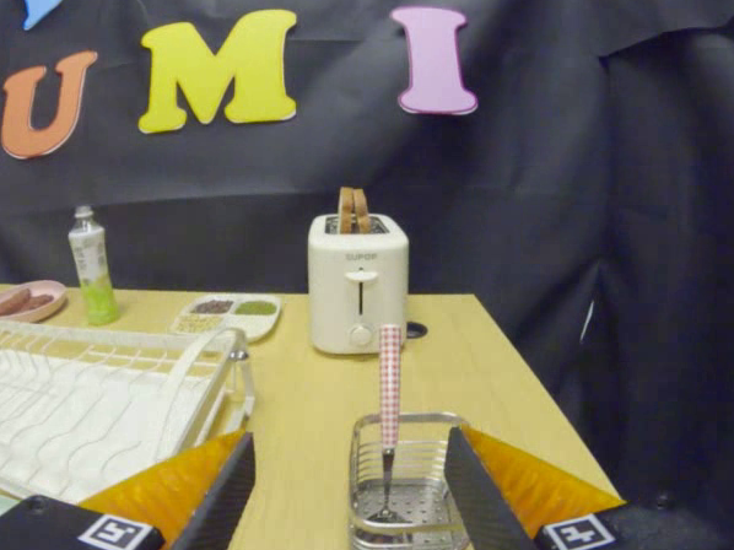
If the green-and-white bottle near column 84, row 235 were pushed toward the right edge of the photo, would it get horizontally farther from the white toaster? no
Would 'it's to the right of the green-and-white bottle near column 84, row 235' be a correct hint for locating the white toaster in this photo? yes
